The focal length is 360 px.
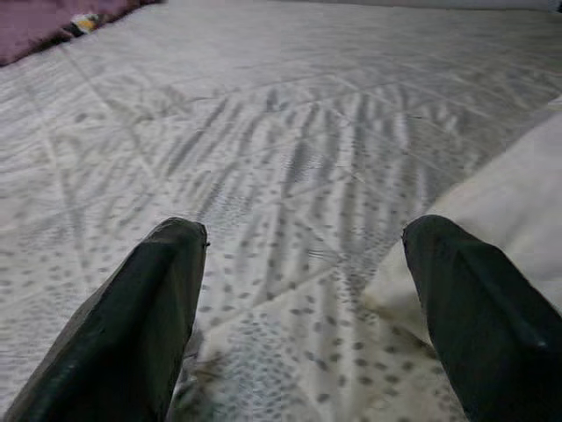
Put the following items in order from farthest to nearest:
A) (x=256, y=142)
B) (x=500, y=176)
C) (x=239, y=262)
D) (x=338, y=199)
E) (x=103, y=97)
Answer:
1. (x=103, y=97)
2. (x=256, y=142)
3. (x=338, y=199)
4. (x=239, y=262)
5. (x=500, y=176)

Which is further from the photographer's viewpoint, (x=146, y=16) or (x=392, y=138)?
(x=146, y=16)

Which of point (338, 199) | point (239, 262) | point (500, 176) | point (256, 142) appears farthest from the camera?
point (256, 142)

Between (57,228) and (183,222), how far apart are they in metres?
0.308

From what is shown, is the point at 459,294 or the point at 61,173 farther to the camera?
the point at 61,173

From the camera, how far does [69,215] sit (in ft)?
1.154

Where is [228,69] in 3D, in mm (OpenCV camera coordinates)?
(-98, -260, 663)

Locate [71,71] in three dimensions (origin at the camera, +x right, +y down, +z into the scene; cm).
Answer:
(-39.5, -25.8, 66.7)

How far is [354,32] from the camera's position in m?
0.853

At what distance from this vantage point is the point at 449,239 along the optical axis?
8.2 centimetres

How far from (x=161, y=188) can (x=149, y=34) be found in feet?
2.066

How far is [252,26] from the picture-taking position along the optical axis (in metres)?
0.890

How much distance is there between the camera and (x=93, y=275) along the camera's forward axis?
0.293 m

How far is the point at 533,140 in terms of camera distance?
0.227 meters

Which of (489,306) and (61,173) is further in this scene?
(61,173)

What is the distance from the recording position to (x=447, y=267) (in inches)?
3.14

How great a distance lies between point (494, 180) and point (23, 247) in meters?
0.380

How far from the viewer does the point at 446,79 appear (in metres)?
0.632

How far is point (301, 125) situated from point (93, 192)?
27.5 cm

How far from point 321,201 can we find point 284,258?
8.6 centimetres

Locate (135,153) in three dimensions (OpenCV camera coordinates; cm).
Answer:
(-18.1, -6.9, 44.2)

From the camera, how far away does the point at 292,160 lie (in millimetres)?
425

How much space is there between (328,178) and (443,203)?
0.581 ft
